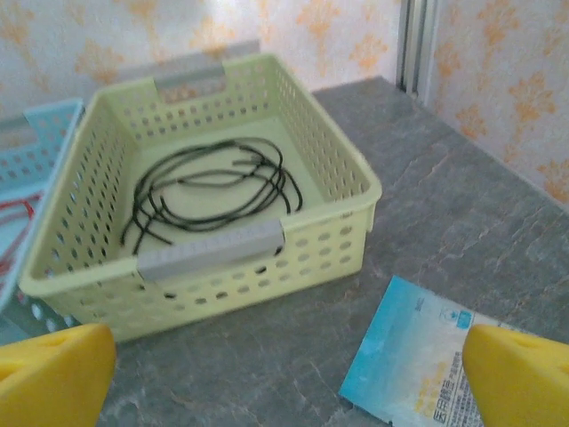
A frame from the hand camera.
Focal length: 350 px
### Across, is the green basket at (267, 276) bigger than 0.1 metres?
Yes

### How far back from the lens is the blue packet at (418, 356)?
~0.203 metres

